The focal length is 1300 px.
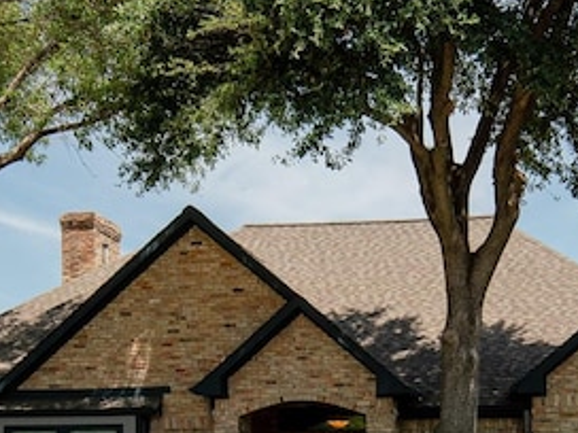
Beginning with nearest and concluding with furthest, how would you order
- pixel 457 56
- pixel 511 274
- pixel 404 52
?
pixel 404 52
pixel 457 56
pixel 511 274

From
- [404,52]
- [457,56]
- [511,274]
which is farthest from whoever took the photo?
[511,274]

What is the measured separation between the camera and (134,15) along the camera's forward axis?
679 inches

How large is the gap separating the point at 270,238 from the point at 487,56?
10786mm

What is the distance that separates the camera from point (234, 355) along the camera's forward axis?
21.1m

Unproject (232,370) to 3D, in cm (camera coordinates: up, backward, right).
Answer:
(-250, -2112, -92)

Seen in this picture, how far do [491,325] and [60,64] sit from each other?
9.07 meters

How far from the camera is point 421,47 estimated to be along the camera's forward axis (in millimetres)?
18777

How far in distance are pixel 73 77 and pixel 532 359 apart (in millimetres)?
9247

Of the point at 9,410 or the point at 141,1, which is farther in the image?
the point at 9,410

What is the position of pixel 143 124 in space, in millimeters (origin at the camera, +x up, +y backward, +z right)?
(1374, -19651, -2174)

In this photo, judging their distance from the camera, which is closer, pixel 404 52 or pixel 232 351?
pixel 404 52

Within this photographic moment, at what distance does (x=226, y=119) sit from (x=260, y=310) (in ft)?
17.4

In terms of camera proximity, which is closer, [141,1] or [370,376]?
[141,1]

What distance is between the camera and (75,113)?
75.4ft

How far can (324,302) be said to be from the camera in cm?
2467

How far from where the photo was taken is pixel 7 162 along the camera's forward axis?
75.2ft

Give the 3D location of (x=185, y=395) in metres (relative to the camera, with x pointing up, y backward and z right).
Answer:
(-3.08, -22.23, -1.77)

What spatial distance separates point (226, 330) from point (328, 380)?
234cm

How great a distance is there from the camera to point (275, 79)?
16.9 metres

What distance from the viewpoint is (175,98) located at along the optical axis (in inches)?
760

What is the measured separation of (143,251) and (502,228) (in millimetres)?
6368

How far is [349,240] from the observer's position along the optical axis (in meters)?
27.4
